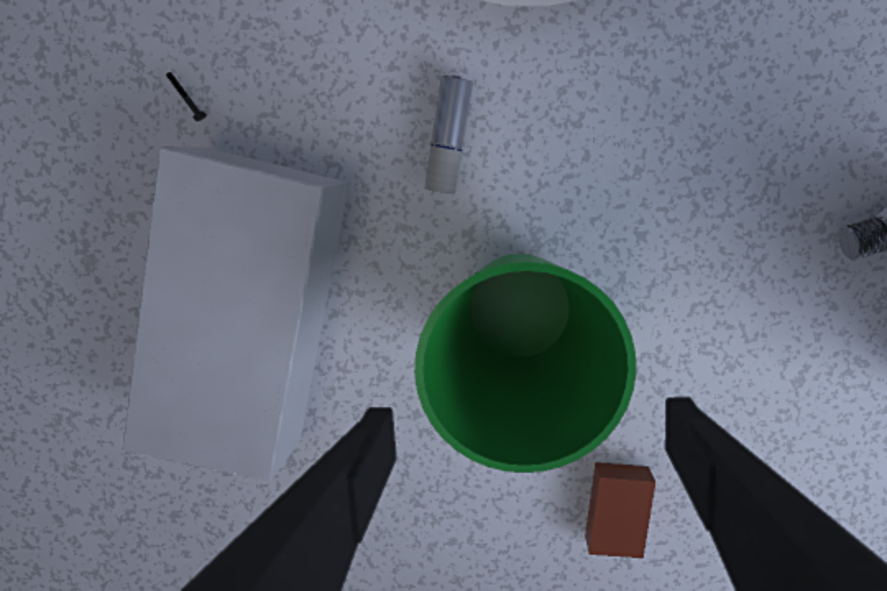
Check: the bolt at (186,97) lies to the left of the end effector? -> yes
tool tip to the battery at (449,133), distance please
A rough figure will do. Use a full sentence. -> Measured at the fingertips, my distance to the battery at (449,133) is 16 centimeters.
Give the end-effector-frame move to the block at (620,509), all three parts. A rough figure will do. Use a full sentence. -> In gripper coordinates, the offset from the fingertips to the block at (620,509) is 5 centimeters right, 11 centimeters down and 14 centimeters forward.
